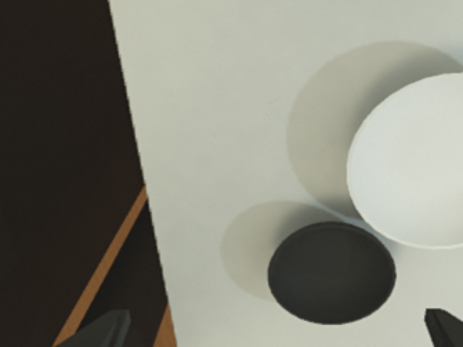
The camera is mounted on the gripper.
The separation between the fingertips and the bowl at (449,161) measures 29.2cm.
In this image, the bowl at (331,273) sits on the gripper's right.
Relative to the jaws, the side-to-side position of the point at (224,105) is 4.1cm to the left.
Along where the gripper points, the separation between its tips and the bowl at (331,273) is 24.6cm.
